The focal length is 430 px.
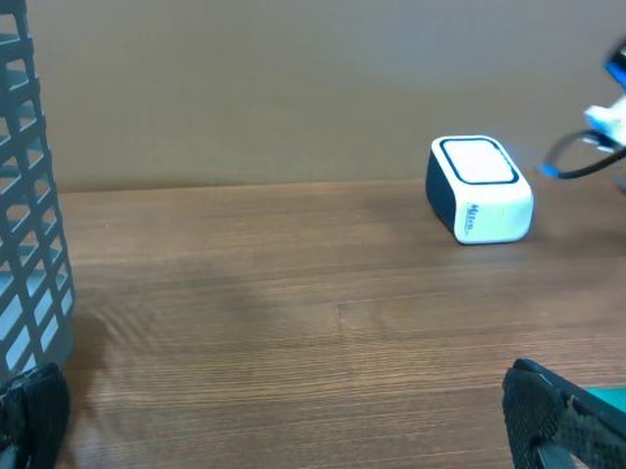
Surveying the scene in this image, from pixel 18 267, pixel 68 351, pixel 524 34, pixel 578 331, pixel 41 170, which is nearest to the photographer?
pixel 18 267

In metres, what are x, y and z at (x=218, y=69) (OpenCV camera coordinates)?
(-0.123, -0.214, 0.543)

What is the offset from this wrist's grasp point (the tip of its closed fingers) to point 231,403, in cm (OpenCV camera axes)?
(-5.0, 8.3, 19.5)

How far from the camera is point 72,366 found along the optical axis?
313mm

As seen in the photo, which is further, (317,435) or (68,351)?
(68,351)

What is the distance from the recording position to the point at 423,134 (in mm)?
621

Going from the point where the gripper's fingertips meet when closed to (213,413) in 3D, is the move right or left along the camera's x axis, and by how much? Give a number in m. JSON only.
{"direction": "left", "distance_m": 0.061}

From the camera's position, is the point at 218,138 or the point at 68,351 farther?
the point at 218,138

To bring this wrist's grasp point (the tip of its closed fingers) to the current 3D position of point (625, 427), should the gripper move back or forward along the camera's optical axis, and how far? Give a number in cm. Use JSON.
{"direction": "back", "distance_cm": 2.6}

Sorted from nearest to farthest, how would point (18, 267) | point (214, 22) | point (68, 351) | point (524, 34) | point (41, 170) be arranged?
point (18, 267) → point (41, 170) → point (68, 351) → point (214, 22) → point (524, 34)

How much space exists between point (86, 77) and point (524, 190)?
546 millimetres

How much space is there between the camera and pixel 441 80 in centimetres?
58.5

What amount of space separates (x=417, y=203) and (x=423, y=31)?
22.1cm

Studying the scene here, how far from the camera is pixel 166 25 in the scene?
0.509 m

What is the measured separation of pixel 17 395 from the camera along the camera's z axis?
0.075 metres

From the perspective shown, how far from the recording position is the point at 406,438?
0.271 meters

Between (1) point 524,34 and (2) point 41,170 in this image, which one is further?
(1) point 524,34

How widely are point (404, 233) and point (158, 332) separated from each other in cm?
29.4

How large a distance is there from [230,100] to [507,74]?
1.250 ft

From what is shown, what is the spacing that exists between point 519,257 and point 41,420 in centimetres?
46.8

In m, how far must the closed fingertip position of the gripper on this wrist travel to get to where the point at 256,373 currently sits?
0.232

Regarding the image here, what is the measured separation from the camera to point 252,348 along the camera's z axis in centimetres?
33.6

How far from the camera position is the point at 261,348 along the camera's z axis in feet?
1.103

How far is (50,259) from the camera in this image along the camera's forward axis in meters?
0.291

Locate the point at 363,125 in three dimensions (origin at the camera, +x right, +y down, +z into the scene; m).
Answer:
(0.070, -0.154, 0.604)

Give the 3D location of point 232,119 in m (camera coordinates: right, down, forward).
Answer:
(-0.111, -0.158, 0.577)

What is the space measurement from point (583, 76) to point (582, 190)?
0.523ft
